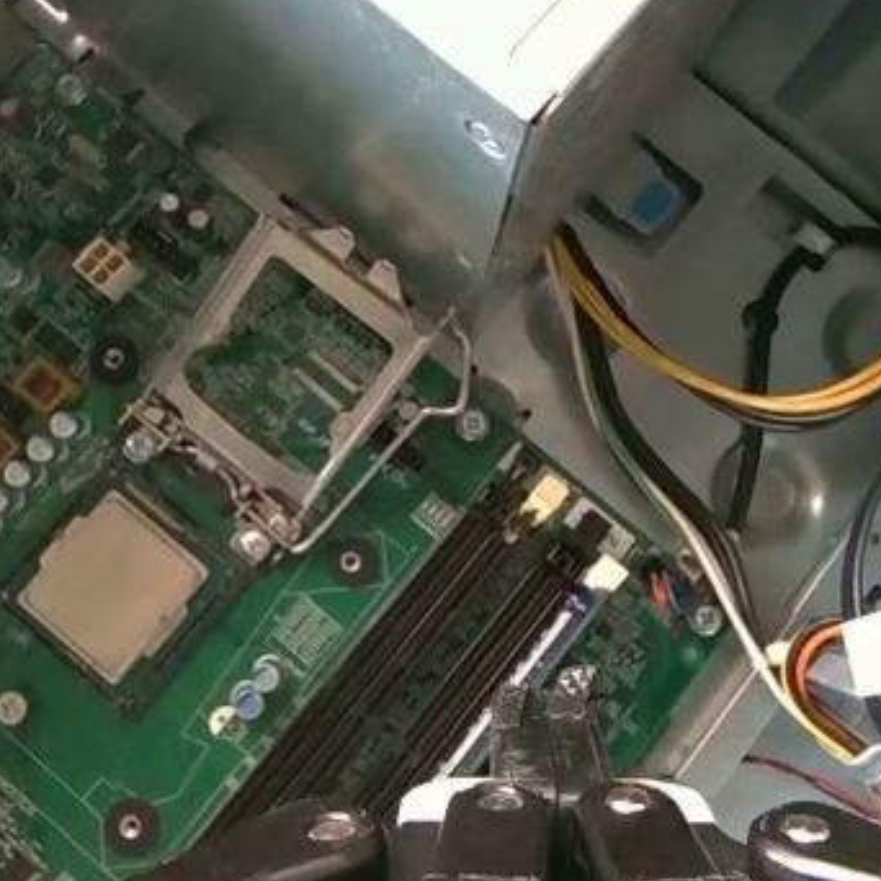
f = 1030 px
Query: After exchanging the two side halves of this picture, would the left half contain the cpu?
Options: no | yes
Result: no
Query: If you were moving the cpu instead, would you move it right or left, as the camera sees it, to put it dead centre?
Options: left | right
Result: right
